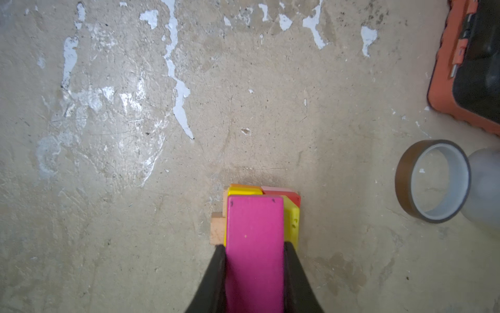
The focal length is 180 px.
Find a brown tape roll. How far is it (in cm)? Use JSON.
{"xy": [450, 205], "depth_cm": 21.5}
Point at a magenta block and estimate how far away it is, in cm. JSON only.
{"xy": [254, 244], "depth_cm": 8.5}
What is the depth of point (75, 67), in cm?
15.3
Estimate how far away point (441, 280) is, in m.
0.233
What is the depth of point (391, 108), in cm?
20.6
